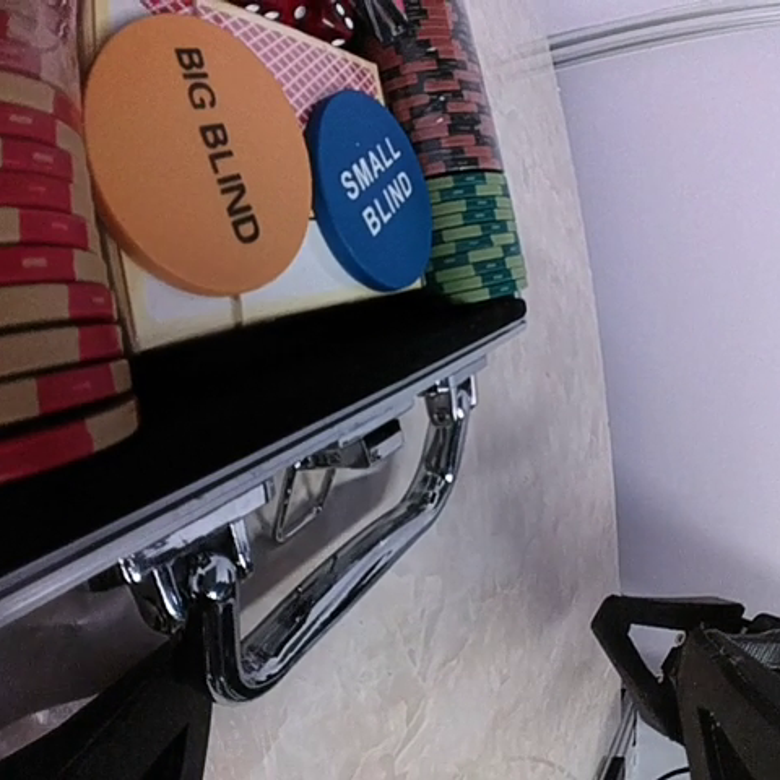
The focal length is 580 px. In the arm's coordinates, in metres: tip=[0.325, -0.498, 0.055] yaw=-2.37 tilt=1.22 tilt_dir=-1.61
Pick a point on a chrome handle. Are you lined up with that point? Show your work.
Chrome handle: at (242, 670)
Going straight down, the gripper lands at: (299, 655)
Gap right in the image ~ -0.017 m
Gap up in the image ~ 0.000 m
Image right, in the arm's axes = (cos(yaw), sin(yaw)) = (cos(-2.37), sin(-2.37)) = (-0.717, -0.697)
Image up, in the arm's axes = (-sin(yaw), cos(yaw)) = (0.697, -0.717)
Move = gap right * image right + gap up * image up = -0.017 * (-0.717, -0.697) + 0.000 * (0.697, -0.717) = (0.012, 0.012) m
New position = tip + move = (0.325, -0.498) + (0.012, 0.012) = (0.337, -0.486) m
Length of the move = sqrt(0.012**2 + 0.012**2) = 0.017 m
Lined up (within 0.02 m)? 0.017 < 0.02, so yes
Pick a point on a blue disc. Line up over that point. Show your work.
Blue disc: at (372, 210)
Going straight down, the gripper lands at: (299, 655)
Gap right in the image ~ -0.003 m
Gap up in the image ~ 0.095 m
Image right, in the arm's axes = (cos(yaw), sin(yaw)) = (cos(-2.37), sin(-2.37)) = (-0.717, -0.697)
Image up, in the arm's axes = (-sin(yaw), cos(yaw)) = (0.697, -0.717)
Move = gap right * image right + gap up * image up = -0.003 * (-0.717, -0.697) + 0.095 * (0.697, -0.717) = (0.068, -0.066) m
New position = tip + move = (0.325, -0.498) + (0.068, -0.066) = (0.393, -0.564) m
Length of the move = sqrt(0.068**2 + (-0.066)**2) = 0.095 m
Lined up before moving (within 0.02 m)? 0.095 >= 0.02, so no
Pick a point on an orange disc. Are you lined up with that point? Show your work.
Orange disc: at (195, 147)
Going straight down, the gripper lands at: (299, 655)
Gap right in the image ~ -0.052 m
Gap up in the image ~ 0.081 m
Image right, in the arm's axes = (cos(yaw), sin(yaw)) = (cos(-2.37), sin(-2.37)) = (-0.717, -0.697)
Image up, in the arm's axes = (-sin(yaw), cos(yaw)) = (0.697, -0.717)
Move = gap right * image right + gap up * image up = -0.052 * (-0.717, -0.697) + 0.081 * (0.697, -0.717) = (0.094, -0.022) m
New position = tip + move = (0.325, -0.498) + (0.094, -0.022) = (0.419, -0.520) m
Length of the move = sqrt(0.094**2 + (-0.022)**2) = 0.097 m
Lined up (within 0.02 m)? 0.097 >= 0.02, so no
